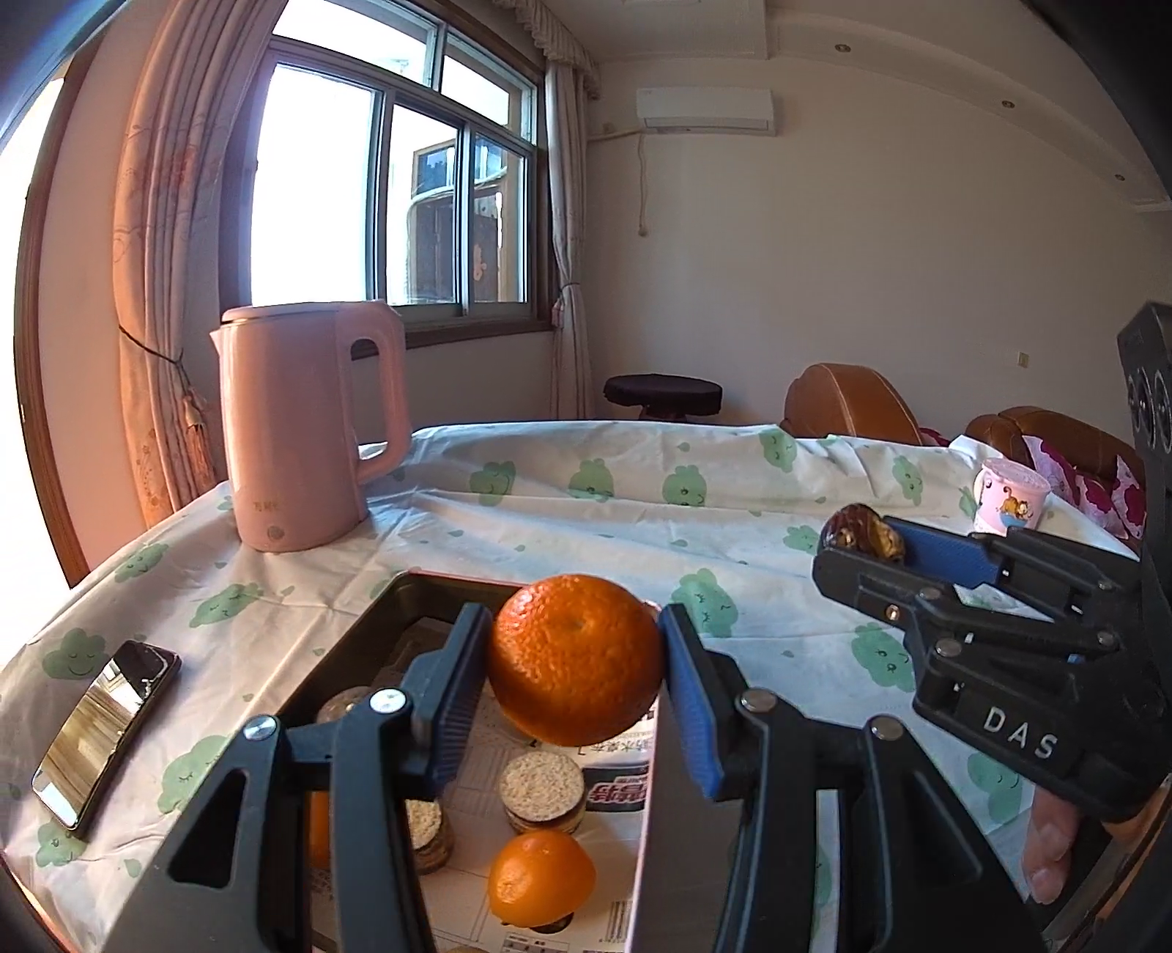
**From the camera's angle, does the kettle head right if it's pushed away from the orange @ 576,649?**
No.

**If you stood in front of the camera looking at it, would the kettle be on your right?**
Yes.

**If the left arm grips the orange @ 576,649 across its width and the right arm grips the kettle the same way, which arm's gripper is open narrower, left arm or right arm?**
Left arm.

**True or false: the orange @ 576,649 is not larger than the kettle in real life?**
True.

**If the arm drove the camera straight at either of the kettle or the orange @ 576,649 at the same speed, which would leave more time to stop before impact?**
The kettle.

